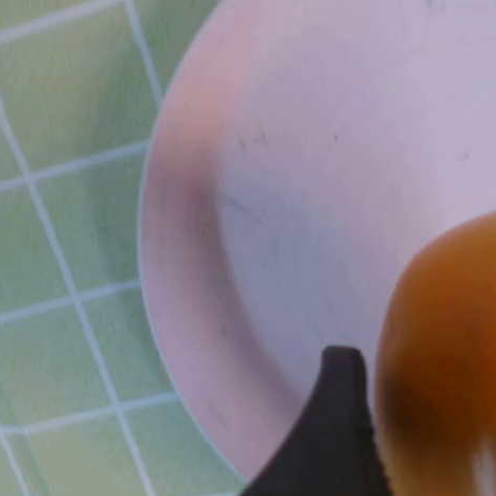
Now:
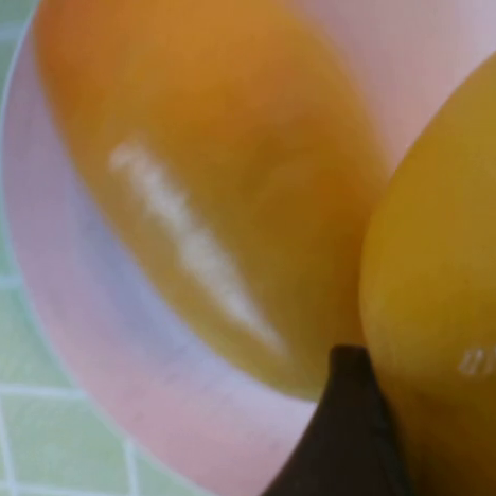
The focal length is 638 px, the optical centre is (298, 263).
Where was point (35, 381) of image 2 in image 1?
[192, 490]
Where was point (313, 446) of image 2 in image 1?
on the gripper
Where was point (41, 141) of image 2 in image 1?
[162, 271]
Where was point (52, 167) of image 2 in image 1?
[176, 292]
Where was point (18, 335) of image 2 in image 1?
[167, 451]
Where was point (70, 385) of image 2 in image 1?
[226, 486]
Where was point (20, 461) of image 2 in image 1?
out of view
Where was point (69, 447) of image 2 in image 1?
out of view
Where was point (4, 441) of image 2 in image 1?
out of view
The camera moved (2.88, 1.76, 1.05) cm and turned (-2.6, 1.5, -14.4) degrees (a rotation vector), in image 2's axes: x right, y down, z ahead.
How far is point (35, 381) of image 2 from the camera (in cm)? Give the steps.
Match in image 1: (192, 490)
Lens distortion: small
With the camera's turn undone = (192, 490) rotated by (2.6, -1.5, 14.4) degrees = (127, 424)
Shift in x = 127 - 35 = 92 px
Pixels from centre = 127 - 298 = -171 px
Depth = (focal length * move right - pixels from centre * move ahead) / shift = (638 * 2.88 - (-171) * 1.05) / 92 = (1837.44 - (-179.55)) / 92 = 2016.99 / 92 = 21.9 cm
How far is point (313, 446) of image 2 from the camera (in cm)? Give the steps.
Match in image 1: it moves with the camera, so can't triangulate
Depth: about 7.8 cm
